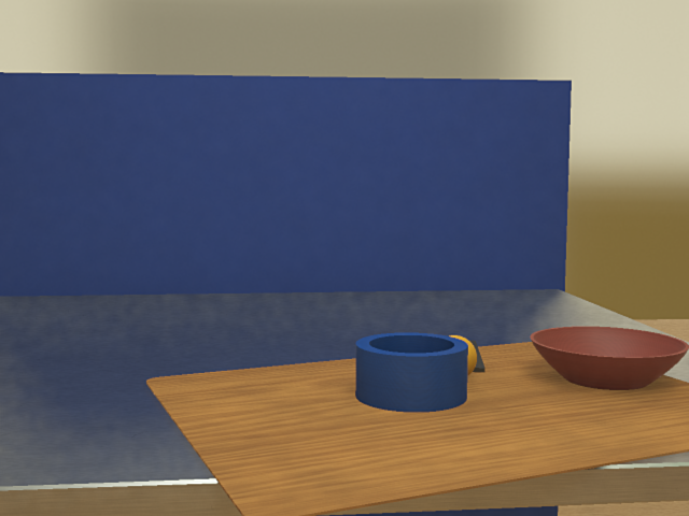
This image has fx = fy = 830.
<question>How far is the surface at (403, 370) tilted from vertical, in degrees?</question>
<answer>0</answer>
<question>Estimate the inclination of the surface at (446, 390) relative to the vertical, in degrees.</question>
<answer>0</answer>
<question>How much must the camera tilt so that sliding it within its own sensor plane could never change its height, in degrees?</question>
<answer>84</answer>
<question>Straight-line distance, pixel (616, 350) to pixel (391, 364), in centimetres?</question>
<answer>29</answer>
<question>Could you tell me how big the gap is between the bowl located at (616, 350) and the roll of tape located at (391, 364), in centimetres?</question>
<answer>8</answer>
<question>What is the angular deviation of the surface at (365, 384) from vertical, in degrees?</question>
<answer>0</answer>
